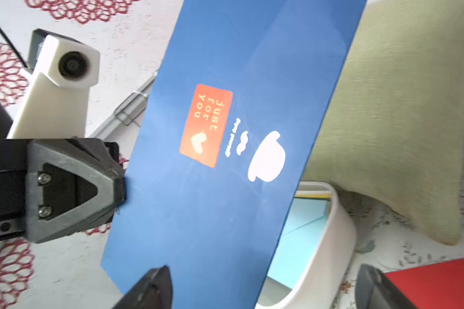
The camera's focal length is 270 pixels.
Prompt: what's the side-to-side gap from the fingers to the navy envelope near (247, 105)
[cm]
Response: Left: 0.9 cm.

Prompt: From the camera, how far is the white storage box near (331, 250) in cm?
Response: 29.7 cm.

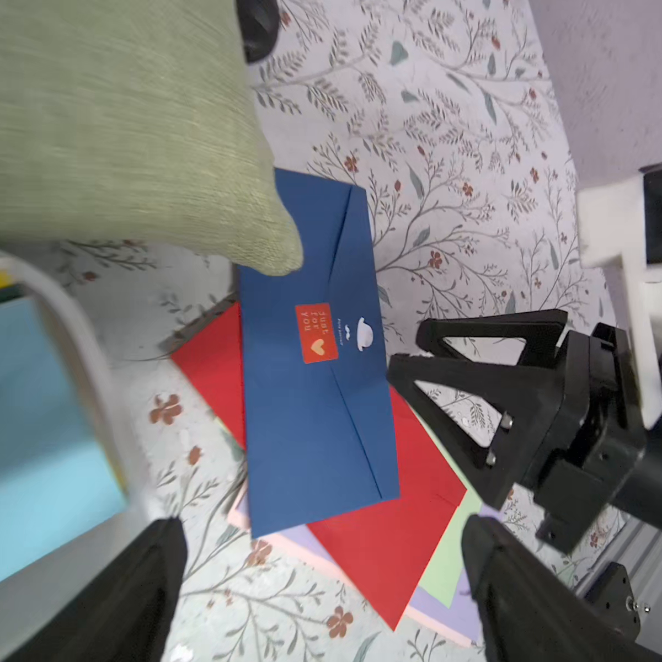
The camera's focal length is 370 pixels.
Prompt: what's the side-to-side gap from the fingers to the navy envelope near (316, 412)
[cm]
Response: Left: 1.2 cm.

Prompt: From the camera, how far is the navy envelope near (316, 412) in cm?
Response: 24.2 cm.

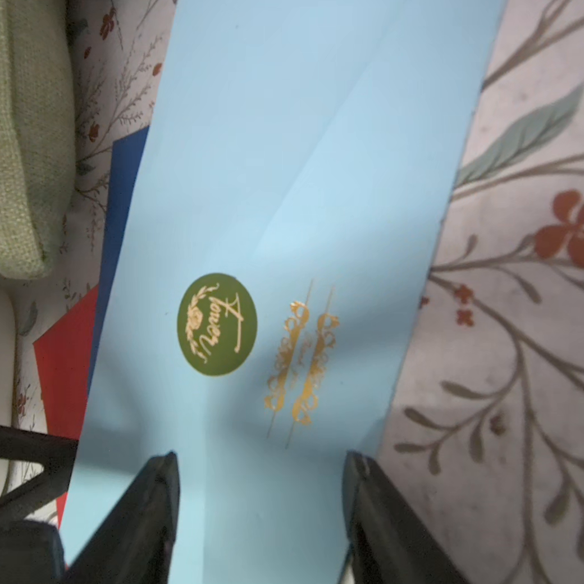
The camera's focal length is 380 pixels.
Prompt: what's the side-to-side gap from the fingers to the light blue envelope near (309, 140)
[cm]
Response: Right: 1.4 cm.

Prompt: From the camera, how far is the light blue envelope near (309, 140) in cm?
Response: 11.8 cm.

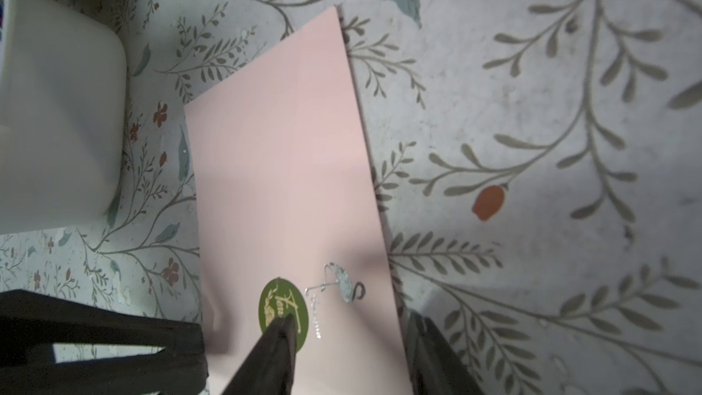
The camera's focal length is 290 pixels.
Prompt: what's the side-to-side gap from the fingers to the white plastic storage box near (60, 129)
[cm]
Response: Left: 17.5 cm.

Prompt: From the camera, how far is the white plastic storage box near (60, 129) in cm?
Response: 17.5 cm.

